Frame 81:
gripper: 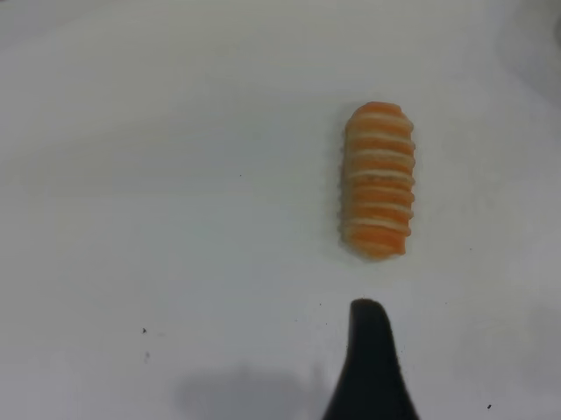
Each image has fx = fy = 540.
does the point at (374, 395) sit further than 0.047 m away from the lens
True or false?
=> true
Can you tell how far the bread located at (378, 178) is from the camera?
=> 0.467 m
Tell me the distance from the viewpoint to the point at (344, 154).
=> 0.515 m
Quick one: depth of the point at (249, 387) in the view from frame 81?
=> 0.450 m
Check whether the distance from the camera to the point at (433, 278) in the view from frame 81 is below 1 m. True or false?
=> true
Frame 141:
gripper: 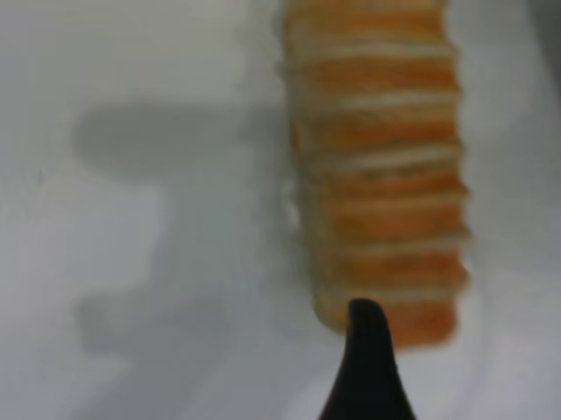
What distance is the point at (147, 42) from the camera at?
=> 0.212 m
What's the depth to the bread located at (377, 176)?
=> 0.190 m
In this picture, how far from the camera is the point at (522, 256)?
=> 0.244 m
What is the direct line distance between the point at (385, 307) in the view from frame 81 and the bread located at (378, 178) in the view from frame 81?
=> 0.114 m
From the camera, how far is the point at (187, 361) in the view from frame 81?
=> 0.455 m
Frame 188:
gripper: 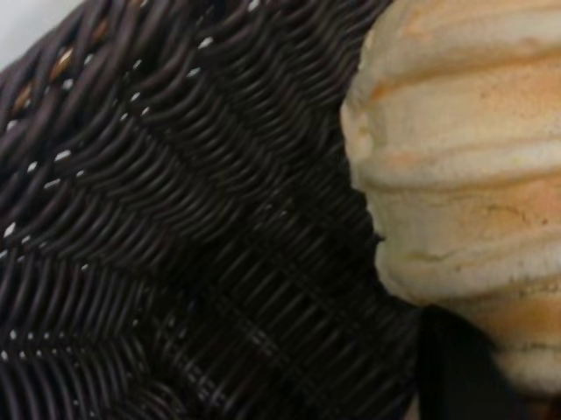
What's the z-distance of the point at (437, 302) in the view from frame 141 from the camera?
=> 0.197 m
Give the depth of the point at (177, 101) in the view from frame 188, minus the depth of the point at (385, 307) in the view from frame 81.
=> -0.258 m
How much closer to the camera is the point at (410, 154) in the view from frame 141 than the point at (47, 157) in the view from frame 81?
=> 0.315 m
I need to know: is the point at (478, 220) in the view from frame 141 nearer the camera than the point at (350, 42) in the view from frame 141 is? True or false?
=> false
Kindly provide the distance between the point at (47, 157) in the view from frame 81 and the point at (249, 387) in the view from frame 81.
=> 0.282 m
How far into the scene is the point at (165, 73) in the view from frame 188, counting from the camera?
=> 0.213 m
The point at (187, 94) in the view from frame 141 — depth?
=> 0.215 m
